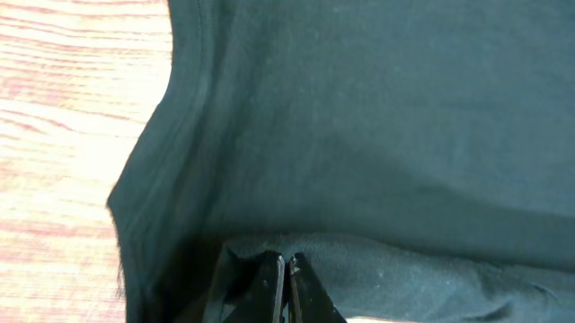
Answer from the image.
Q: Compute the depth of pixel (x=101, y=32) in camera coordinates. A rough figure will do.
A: 19 centimetres.
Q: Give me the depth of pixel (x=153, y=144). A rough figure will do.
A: 19 centimetres.
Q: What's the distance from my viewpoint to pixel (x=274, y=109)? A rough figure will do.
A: 21 centimetres.
